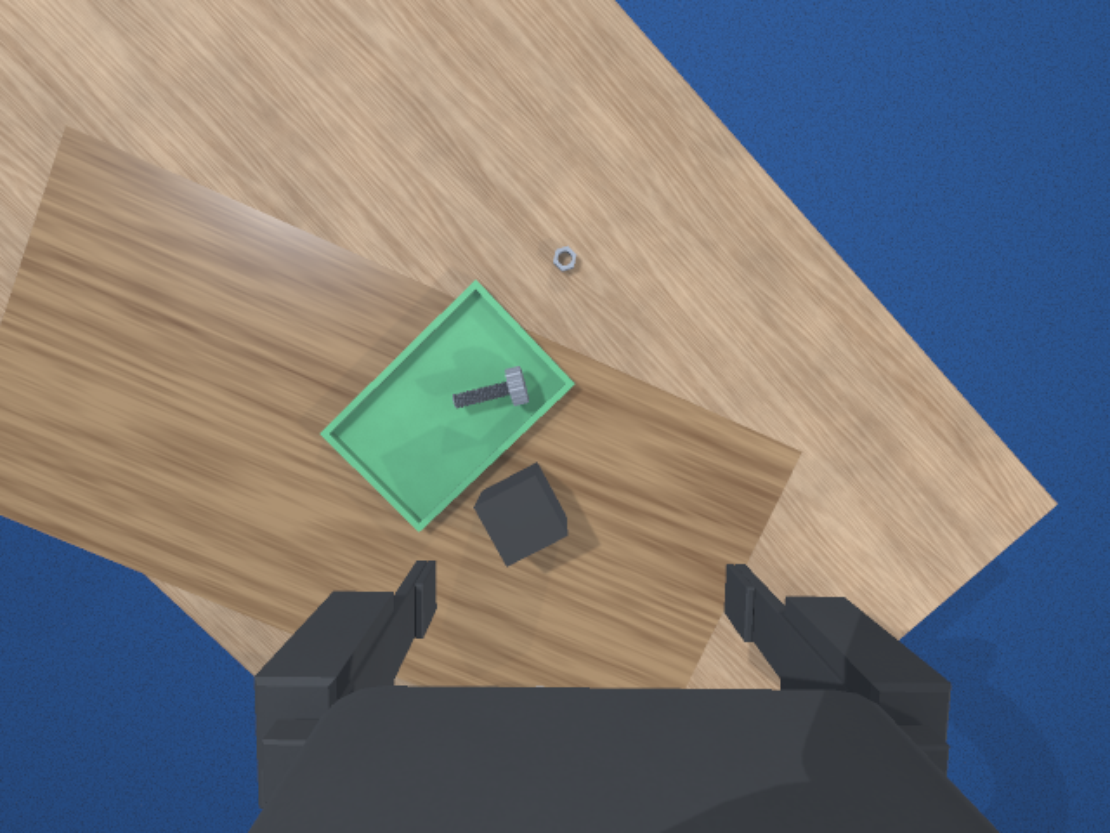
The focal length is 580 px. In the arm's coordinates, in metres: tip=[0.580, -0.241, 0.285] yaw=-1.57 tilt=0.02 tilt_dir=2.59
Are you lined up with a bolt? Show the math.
Bolt: at (496, 391)
Where the gripper would land: (564, 434)
Gap right in the picture ~ -0.052 m
Gap up in the picture ~ 0.035 m
Picture right, in the arm's axes = (cos(yaw), sin(yaw)) = (cos(-1.57), sin(-1.57)) = (0.001, -1.000)
Picture up, in the arm's axes = (-sin(yaw), cos(yaw)) = (1.000, 0.001)
Move = gap right * picture right + gap up * picture up = -0.052 * (0.001, -1.000) + 0.035 * (1.000, 0.001) = (0.035, 0.052) m
New position = tip + move = (0.580, -0.241) + (0.035, 0.052) = (0.615, -0.189) m
Distance to move = sqrt(0.035**2 + 0.052**2) = 0.063 m
Lined up (within 0.02 m)? 0.063 >= 0.02, so no
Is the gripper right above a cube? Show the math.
Cube: at (521, 514)
Where the gripper would land: (564, 434)
Gap right in the picture ~ -0.031 m
Gap up in the picture ~ -0.051 m
Picture right, in the arm's axes = (cos(yaw), sin(yaw)) = (cos(-1.57), sin(-1.57)) = (0.001, -1.000)
Picture up, in the arm's axes = (-sin(yaw), cos(yaw)) = (1.000, 0.001)
Move = gap right * picture right + gap up * picture up = -0.031 * (0.001, -1.000) + (-0.051) * (1.000, 0.001) = (-0.051, 0.031) m
New position = tip + move = (0.580, -0.241) + (-0.051, 0.031) = (0.529, -0.210) m
Distance to move = sqrt((-0.051)**2 + 0.031**2) = 0.060 m
Lined up (within 0.02 m)? 0.060 >= 0.02, so no
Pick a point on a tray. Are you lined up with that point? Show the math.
Tray: at (422, 417)
Where the gripper would land: (564, 434)
Gap right in the picture ~ -0.112 m
Gap up in the picture ~ 0.012 m
Picture right, in the arm's axes = (cos(yaw), sin(yaw)) = (cos(-1.57), sin(-1.57)) = (0.001, -1.000)
Picture up, in the arm's axes = (-sin(yaw), cos(yaw)) = (1.000, 0.001)
Move = gap right * picture right + gap up * picture up = -0.112 * (0.001, -1.000) + 0.012 * (1.000, 0.001) = (0.012, 0.112) m
New position = tip + move = (0.580, -0.241) + (0.012, 0.112) = (0.592, -0.129) m
Distance to move = sqrt(0.012**2 + 0.112**2) = 0.113 m
Lined up (within 0.02 m)? 0.113 >= 0.02, so no
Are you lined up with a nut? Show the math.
Nut: at (564, 250)
Where the gripper would land: (564, 434)
Gap right in the picture ~ -0.003 m
Gap up in the picture ~ 0.141 m
Picture right, in the arm's axes = (cos(yaw), sin(yaw)) = (cos(-1.57), sin(-1.57)) = (0.001, -1.000)
Picture up, in the arm's axes = (-sin(yaw), cos(yaw)) = (1.000, 0.001)
Move = gap right * picture right + gap up * picture up = -0.003 * (0.001, -1.000) + 0.141 * (1.000, 0.001) = (0.141, 0.003) m
New position = tip + move = (0.580, -0.241) + (0.141, 0.003) = (0.721, -0.238) m
Distance to move = sqrt(0.141**2 + 0.003**2) = 0.141 m
Lined up (within 0.02 m)? 0.141 >= 0.02, so no
